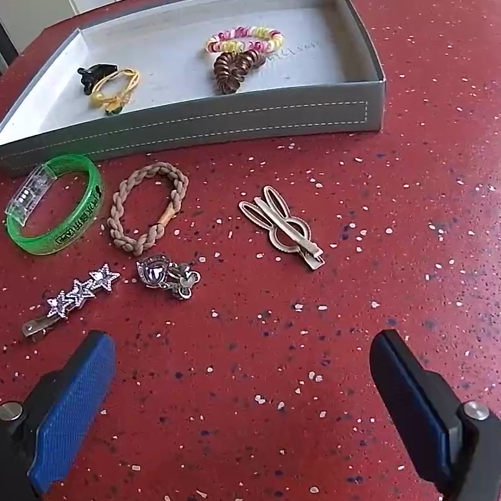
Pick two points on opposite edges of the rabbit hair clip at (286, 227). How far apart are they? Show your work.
Real size ≈ 1.9 cm
Edge pixels: (271, 243), (298, 217)
Apparent size = sqrt((298 - 271)^2 + (243 - 217)^2) = 37 px
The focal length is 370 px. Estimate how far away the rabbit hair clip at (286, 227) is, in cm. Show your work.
Distance from the camera = focal length * real size / apparent size = 370 * 1.9 / 37 = 19.0 cm
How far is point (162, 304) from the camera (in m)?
0.172
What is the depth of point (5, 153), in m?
0.234
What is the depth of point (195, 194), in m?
0.206
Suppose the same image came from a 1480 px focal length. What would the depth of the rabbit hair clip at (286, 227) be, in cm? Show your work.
Distance from the camera = focal length * real size / apparent size = 1480 * 1.9 / 37 = 76.0 cm
